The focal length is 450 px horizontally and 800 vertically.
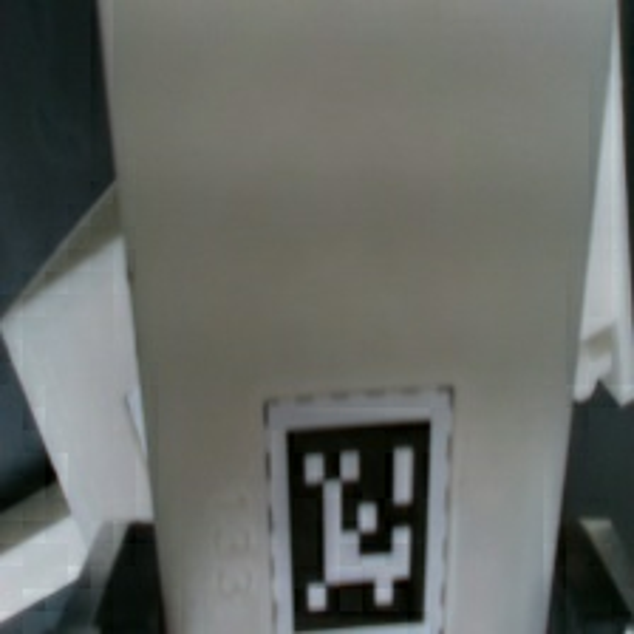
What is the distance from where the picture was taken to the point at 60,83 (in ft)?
0.680

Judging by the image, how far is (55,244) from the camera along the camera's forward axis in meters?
0.223

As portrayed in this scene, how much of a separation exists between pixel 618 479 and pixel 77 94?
1.040ft

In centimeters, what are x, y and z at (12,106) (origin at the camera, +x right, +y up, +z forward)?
(-14.4, 5.4, 20.8)

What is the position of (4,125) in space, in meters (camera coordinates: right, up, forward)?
(-0.149, 0.049, 0.210)

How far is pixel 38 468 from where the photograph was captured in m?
0.247

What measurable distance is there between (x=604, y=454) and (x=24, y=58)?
32.7 centimetres

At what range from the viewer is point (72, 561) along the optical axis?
0.231m

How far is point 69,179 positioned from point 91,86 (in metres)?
0.029

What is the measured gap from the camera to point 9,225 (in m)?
0.219

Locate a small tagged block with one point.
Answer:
(355, 338)

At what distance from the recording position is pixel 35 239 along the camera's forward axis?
8.72 inches

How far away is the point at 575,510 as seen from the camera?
0.270 meters

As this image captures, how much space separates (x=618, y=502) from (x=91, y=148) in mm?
314

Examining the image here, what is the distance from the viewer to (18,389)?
0.776 ft
